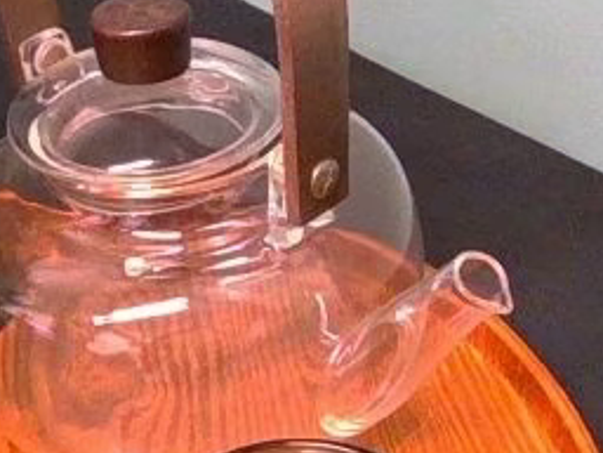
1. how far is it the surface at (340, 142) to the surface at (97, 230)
66 millimetres
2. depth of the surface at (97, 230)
237 millimetres
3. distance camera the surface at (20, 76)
292 millimetres
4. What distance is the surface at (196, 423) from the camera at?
242 millimetres
